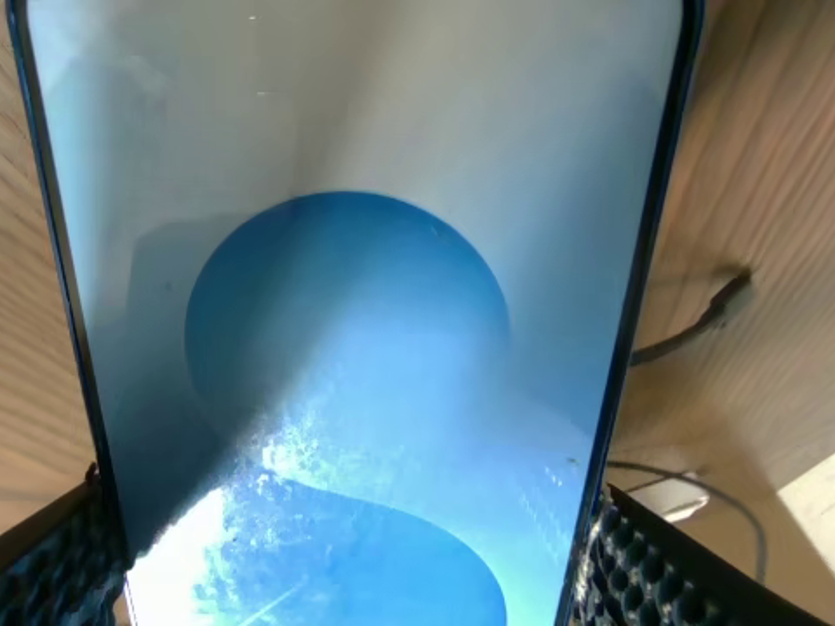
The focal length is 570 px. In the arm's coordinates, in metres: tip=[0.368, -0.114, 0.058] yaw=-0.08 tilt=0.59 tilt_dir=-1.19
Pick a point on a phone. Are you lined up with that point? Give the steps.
Phone: at (354, 176)
Going straight down, the gripper lands at: (346, 513)
Offset right in the image ~ 0.007 m
Offset up in the image ~ 0.053 m
Image right, in the arm's axes = (cos(yaw), sin(yaw)) = (cos(-0.08), sin(-0.08)) = (0.997, -0.080)
Image up, in the arm's axes = (-sin(yaw), cos(yaw)) = (0.080, 0.997)
Move = offset right * image right + offset up * image up = 0.007 * (0.997, -0.080) + 0.053 * (0.080, 0.997) = (0.011, 0.052) m
Goal = tip + move = (0.368, -0.114) + (0.011, 0.052) = (0.379, -0.062) m
Length of the move = sqrt(0.011**2 + 0.052**2) = 0.053 m
Lined up (within 0.02 m)? 0.053 >= 0.02, so no
